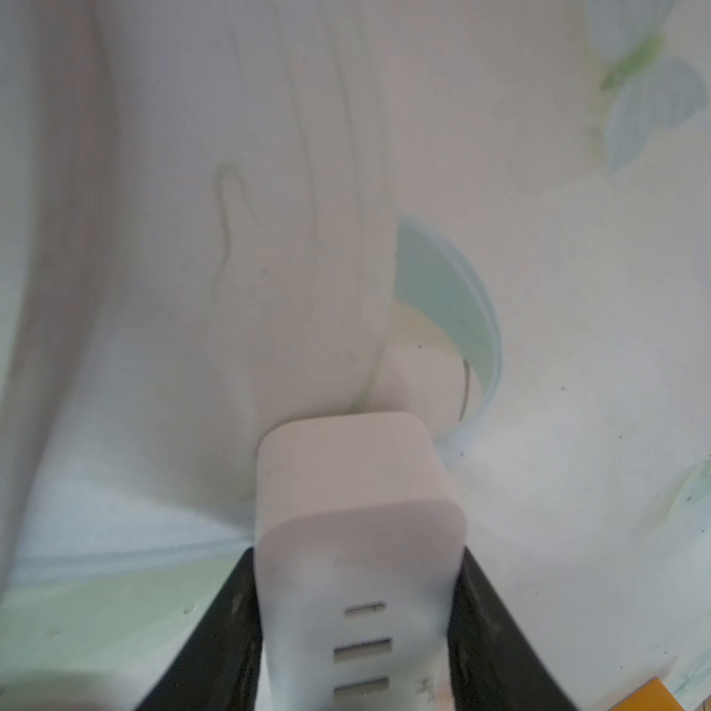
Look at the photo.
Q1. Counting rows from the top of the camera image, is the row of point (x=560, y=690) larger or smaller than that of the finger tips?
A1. larger

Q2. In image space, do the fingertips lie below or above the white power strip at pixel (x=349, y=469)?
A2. below

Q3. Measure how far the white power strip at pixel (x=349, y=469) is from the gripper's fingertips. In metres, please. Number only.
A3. 0.035

